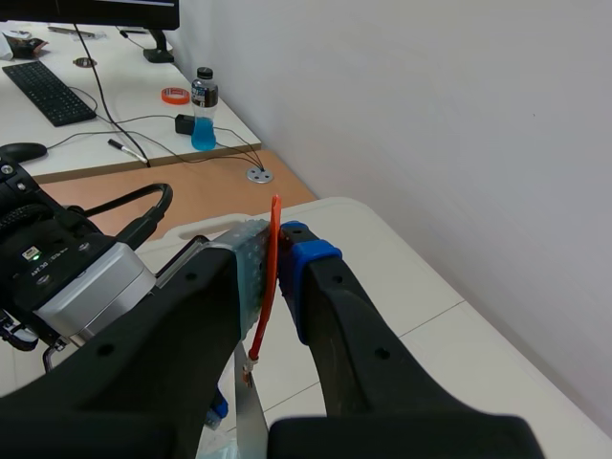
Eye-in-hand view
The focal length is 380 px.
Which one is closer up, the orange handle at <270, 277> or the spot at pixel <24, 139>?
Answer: the orange handle at <270, 277>
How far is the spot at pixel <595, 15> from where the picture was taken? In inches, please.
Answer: about 18.0 inches
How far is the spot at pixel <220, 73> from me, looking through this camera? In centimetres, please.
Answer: about 130.0 centimetres
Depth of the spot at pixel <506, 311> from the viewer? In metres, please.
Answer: about 0.657 metres
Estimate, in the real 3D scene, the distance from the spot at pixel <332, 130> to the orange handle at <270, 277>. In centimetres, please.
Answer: about 82.7 centimetres
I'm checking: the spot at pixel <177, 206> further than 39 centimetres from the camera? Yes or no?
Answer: yes
